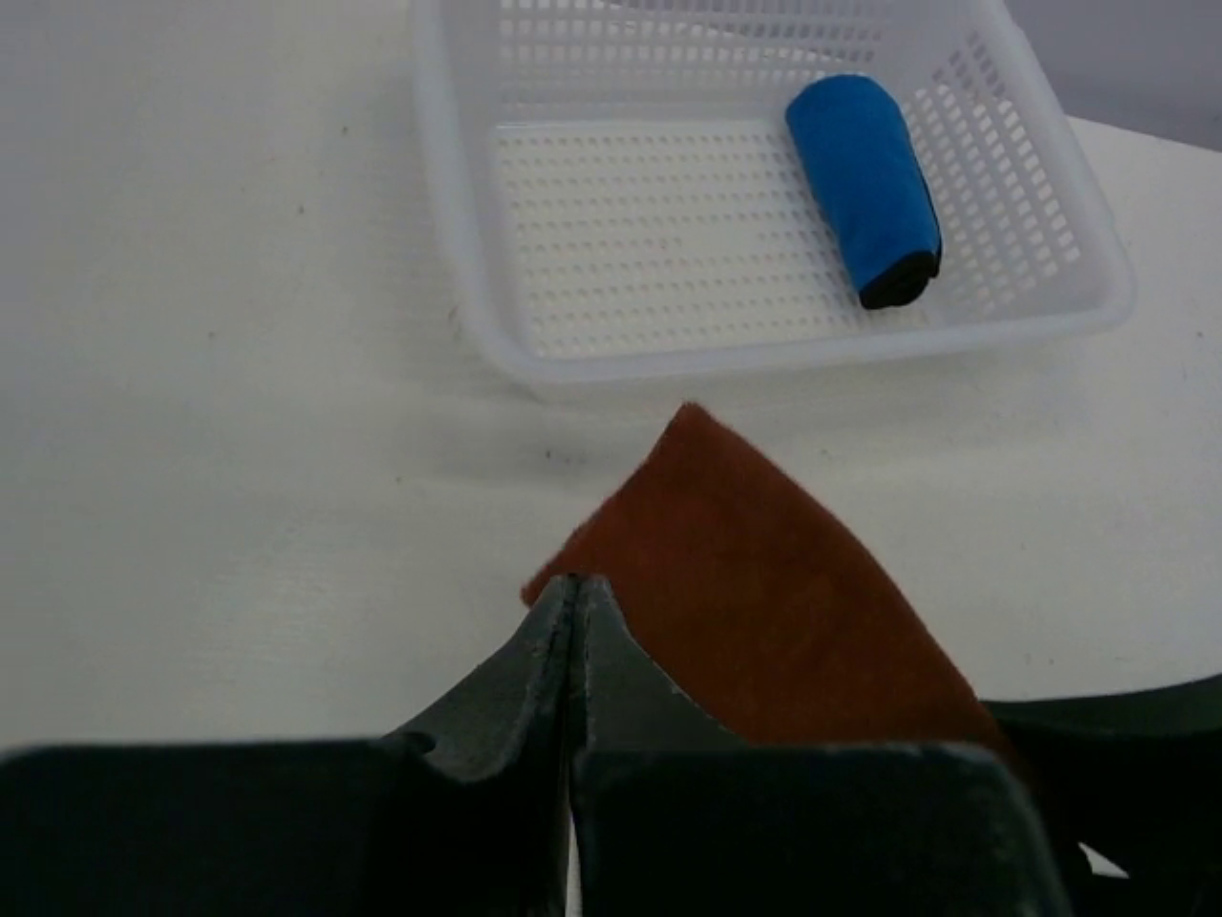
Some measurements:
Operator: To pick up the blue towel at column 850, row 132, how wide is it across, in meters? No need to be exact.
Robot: 0.06 m.
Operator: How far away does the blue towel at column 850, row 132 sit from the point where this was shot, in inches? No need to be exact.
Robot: 18 in.
